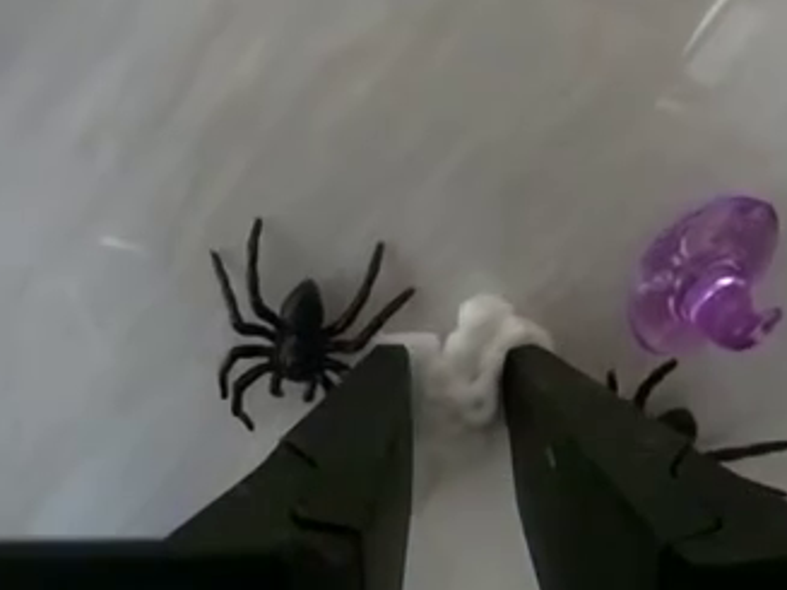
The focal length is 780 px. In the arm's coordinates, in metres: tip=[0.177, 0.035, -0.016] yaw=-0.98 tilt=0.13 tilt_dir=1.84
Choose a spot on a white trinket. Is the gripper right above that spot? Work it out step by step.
White trinket: at (475, 338)
Going straight down, the gripper lands at: (464, 380)
Gap right in the image ≈ 0.002 m
Gap up in the image ≈ 0.008 m
Image right, in the arm's axes = (cos(yaw), sin(yaw)) = (cos(-0.98), sin(-0.98)) = (0.557, -0.830)
Image up, in the arm's axes = (-sin(yaw), cos(yaw)) = (0.830, 0.557)
Move = gap right · image right + gap up · image up = 0.002 · (0.557, -0.830) + 0.008 · (0.830, 0.557) = (0.008, 0.003) m
Goal = tip + move = (0.177, 0.035) + (0.008, 0.003) = (0.185, 0.038) m
Distance to move = √(0.008² + 0.003²) = 0.009 m
Lined up (within 0.02 m)? 0.009 < 0.02, so yes
